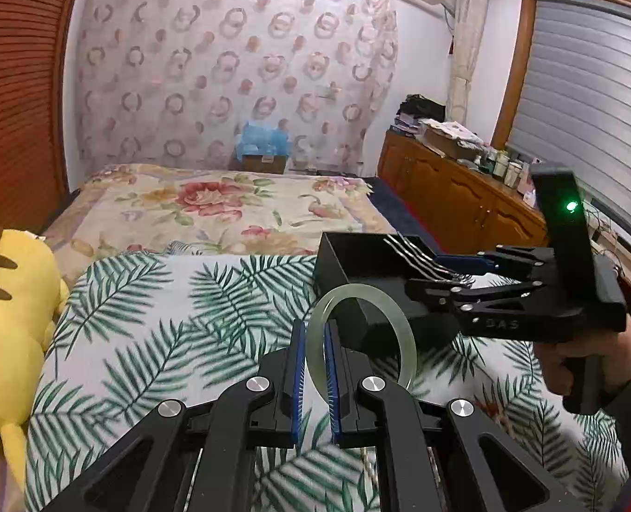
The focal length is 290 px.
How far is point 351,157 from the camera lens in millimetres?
2142

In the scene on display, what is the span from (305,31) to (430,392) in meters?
2.11

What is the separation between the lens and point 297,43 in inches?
61.19

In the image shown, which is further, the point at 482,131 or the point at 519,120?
the point at 482,131

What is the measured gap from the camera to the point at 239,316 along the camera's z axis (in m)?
0.26

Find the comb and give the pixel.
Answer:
[423,256]

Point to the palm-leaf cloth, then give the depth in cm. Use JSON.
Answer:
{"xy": [165, 322], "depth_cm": 23.2}

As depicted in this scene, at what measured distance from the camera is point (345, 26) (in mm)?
1533

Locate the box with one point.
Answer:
(342, 261)

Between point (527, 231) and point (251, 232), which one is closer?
point (251, 232)

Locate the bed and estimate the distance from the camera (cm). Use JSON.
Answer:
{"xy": [222, 207], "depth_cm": 101.2}

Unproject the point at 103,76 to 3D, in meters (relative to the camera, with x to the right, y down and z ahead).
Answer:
(-1.409, -1.195, 1.215)

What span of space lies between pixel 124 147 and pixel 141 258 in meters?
1.87

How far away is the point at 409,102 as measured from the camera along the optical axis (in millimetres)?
1932

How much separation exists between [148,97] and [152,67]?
21.1 cm

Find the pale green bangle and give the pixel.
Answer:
(359, 335)

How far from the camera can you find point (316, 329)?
0.13m

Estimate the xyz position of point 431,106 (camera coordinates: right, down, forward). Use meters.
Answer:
(0.894, -1.147, 1.853)

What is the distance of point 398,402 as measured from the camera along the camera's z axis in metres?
0.07

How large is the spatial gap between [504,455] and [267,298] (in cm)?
25.8

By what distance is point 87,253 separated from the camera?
0.58 metres

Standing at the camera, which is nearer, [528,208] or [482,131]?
[528,208]
